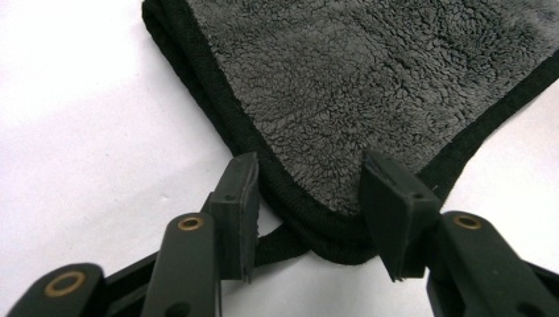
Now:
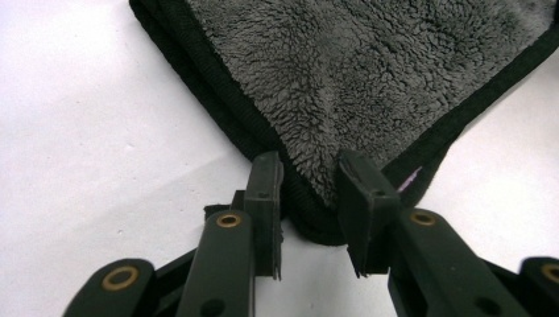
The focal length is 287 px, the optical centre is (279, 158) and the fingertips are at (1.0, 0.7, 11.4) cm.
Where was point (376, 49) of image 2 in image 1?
[389, 67]
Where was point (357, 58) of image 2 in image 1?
[373, 75]
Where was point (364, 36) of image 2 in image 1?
[378, 53]
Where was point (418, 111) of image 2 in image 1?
[437, 126]
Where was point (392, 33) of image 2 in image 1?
[405, 49]
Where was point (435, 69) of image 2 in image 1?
[450, 85]
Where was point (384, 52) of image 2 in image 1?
[397, 69]
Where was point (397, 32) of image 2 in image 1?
[410, 48]
